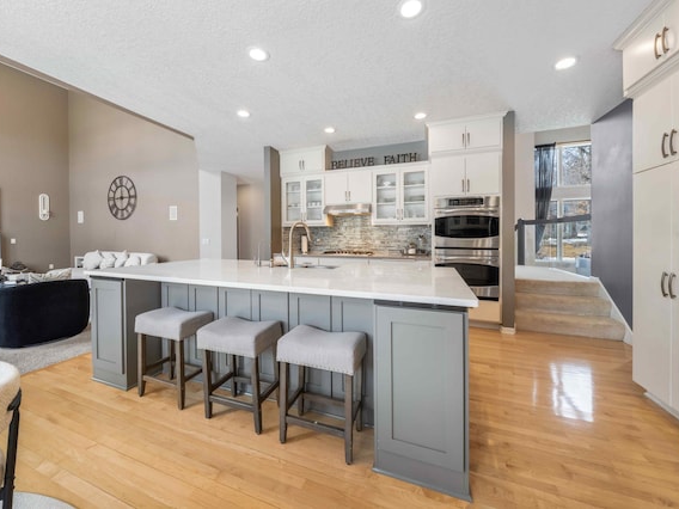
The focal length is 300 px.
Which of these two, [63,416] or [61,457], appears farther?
[63,416]

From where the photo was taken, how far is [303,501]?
1.30 m

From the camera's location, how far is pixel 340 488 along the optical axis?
1.38 metres

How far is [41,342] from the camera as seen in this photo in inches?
119

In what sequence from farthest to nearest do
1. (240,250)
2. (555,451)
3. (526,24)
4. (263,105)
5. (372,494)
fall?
1. (240,250)
2. (263,105)
3. (526,24)
4. (555,451)
5. (372,494)

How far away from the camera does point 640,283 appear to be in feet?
7.30

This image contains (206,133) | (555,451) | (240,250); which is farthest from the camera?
(240,250)

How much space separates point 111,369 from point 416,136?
4.40 meters

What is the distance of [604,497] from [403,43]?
2.85 m

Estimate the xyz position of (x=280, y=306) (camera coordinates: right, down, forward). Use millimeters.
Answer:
(-412, 356, 2027)

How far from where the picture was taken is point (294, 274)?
6.76 ft

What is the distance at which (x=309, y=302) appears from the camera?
195 centimetres

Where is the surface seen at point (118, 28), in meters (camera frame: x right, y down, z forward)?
(-1.52, -1.55, 1.98)

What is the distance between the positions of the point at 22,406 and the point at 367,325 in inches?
94.4

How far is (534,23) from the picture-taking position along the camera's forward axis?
208 cm

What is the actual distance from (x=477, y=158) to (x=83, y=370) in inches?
181

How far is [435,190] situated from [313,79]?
2008 millimetres

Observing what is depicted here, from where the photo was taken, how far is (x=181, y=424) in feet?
5.91

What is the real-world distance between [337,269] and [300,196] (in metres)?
2.78

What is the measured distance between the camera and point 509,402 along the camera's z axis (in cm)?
213

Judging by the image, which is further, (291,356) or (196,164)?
(196,164)

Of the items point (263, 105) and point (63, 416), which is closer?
point (63, 416)

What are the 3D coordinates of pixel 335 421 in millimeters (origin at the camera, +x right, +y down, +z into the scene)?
(-34, 1049, 1883)
